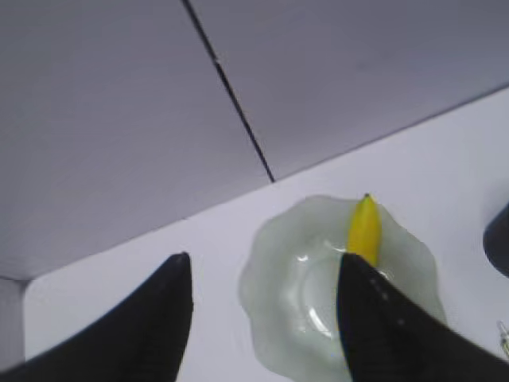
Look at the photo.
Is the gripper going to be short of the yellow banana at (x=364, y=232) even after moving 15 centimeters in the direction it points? yep
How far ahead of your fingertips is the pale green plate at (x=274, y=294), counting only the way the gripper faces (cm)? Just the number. 28.8
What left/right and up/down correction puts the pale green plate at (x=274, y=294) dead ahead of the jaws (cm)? right: 1.9, down: 22.5
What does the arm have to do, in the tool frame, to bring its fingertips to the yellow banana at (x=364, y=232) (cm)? right: 11.2, down: 12.8, forward: 26.6
